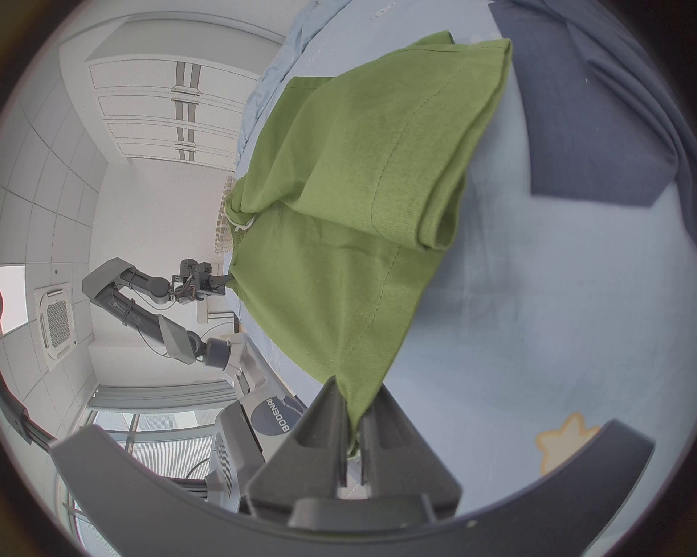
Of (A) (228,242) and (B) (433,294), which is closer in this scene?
(B) (433,294)

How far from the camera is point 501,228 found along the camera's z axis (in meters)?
0.070

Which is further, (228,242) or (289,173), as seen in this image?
(228,242)

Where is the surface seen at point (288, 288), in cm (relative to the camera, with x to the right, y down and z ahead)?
(-5.9, 1.0, 18.5)

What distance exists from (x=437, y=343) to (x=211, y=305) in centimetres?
358.9

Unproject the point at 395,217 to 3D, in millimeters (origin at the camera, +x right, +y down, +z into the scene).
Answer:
(19, -24, 70)

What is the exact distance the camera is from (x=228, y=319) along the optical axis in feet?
9.862

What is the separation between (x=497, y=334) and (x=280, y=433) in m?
0.263

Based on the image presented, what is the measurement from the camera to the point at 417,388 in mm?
98

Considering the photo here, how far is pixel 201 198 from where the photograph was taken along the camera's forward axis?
2.105 meters

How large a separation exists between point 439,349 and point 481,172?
96 mm

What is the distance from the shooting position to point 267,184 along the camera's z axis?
0.179 metres

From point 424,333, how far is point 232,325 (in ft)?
12.347

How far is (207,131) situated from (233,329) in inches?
121.51

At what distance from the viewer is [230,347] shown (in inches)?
17.38

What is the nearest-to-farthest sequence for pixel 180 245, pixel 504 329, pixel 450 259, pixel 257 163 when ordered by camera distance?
pixel 504 329 < pixel 450 259 < pixel 257 163 < pixel 180 245

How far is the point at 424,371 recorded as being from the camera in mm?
96

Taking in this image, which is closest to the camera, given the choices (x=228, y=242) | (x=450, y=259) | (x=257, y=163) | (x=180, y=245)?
(x=450, y=259)

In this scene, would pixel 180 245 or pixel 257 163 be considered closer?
pixel 257 163

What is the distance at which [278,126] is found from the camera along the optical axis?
0.167 m

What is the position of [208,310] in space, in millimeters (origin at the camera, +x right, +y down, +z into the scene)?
(-2364, 533, 2733)

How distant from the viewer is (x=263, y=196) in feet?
0.642

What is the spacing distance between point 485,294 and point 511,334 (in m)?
0.021
